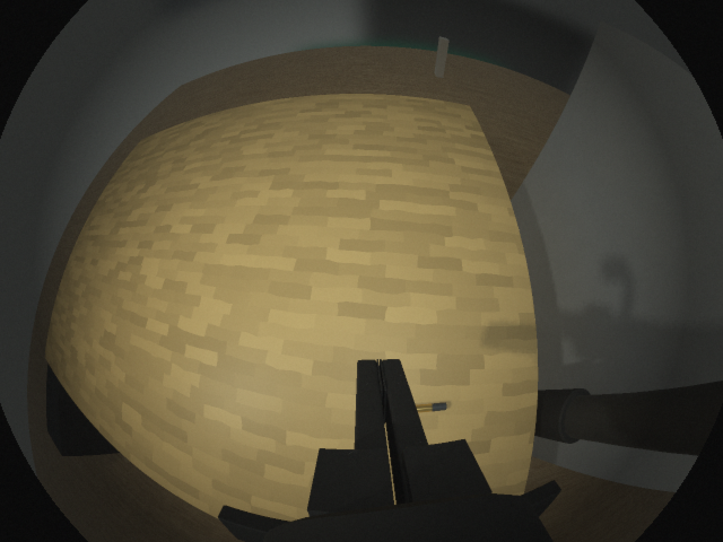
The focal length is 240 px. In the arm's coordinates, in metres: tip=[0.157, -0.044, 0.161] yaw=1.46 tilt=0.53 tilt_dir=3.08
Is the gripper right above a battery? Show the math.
Battery: at (430, 407)
Spot straight below the gripper: (374, 374)
Offset right in the picture: about 0.069 m
Offset up in the picture: about -0.046 m
Picture right, in the arm's axes = (cos(yaw), sin(yaw)) = (cos(1.46), sin(1.46)) = (0.111, 0.994)
Picture up, in the arm's axes = (-sin(yaw), cos(yaw)) = (-0.994, 0.111)
Move = offset right * picture right + offset up * picture up = 0.069 * (0.111, 0.994) + (-0.046) * (-0.994, 0.111) = (0.053, 0.063) m
New position = tip + move = (0.157, -0.044) + (0.053, 0.063) = (0.210, 0.019) m
Length of the move = sqrt(0.053^2 + 0.063^2) = 0.082 m
Lined up (within 0.02 m)? 0.082 >= 0.02, so no
